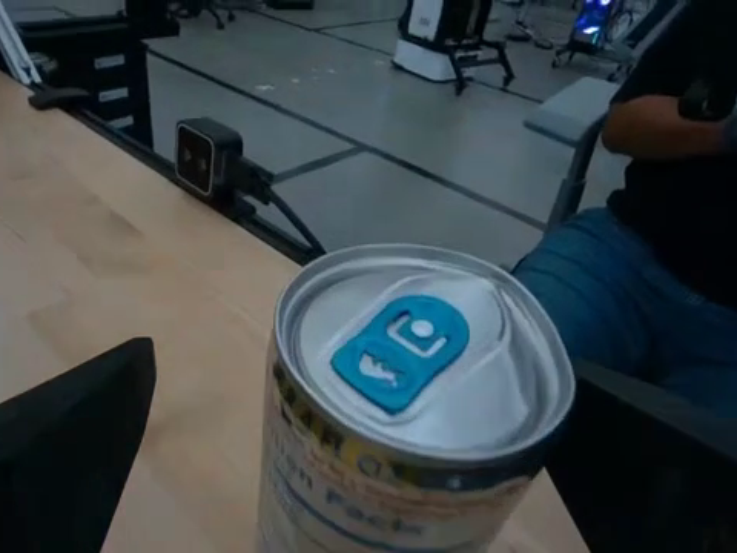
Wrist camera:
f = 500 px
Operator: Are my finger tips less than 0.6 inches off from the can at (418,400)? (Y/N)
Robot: N
